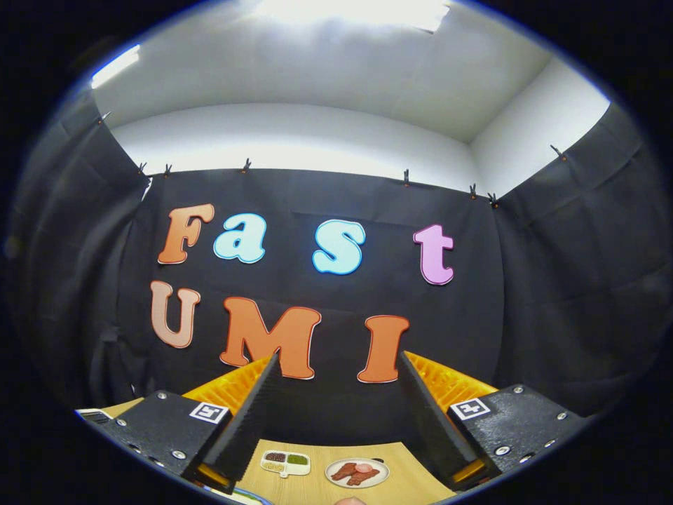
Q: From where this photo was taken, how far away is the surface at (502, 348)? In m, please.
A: 0.671 m
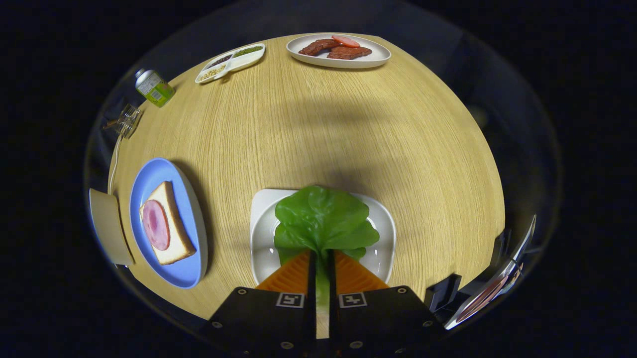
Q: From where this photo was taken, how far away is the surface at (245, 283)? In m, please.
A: 0.148 m
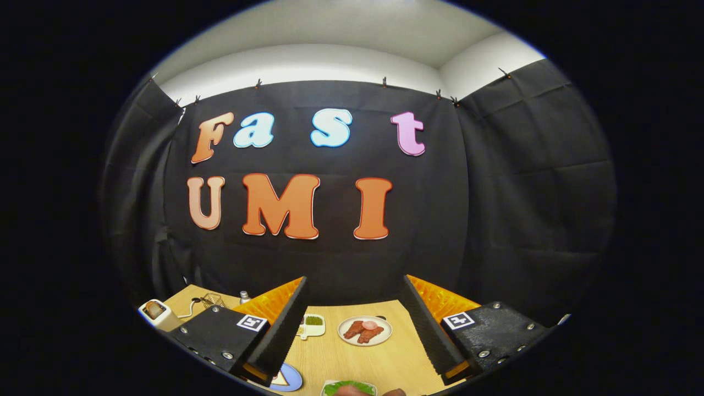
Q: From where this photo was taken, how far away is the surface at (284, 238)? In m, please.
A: 0.692 m
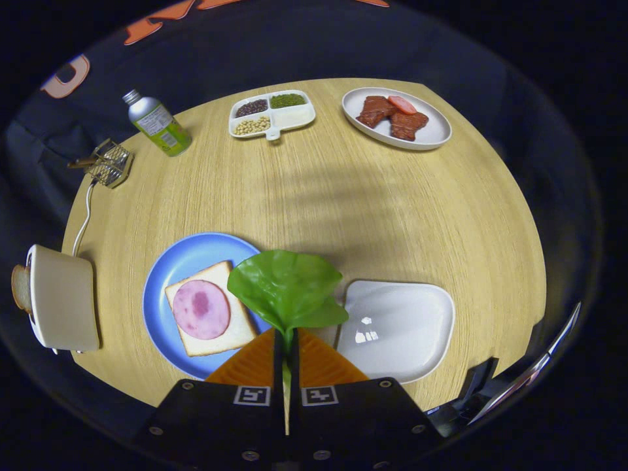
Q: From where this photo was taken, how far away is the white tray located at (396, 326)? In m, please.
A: 0.214 m
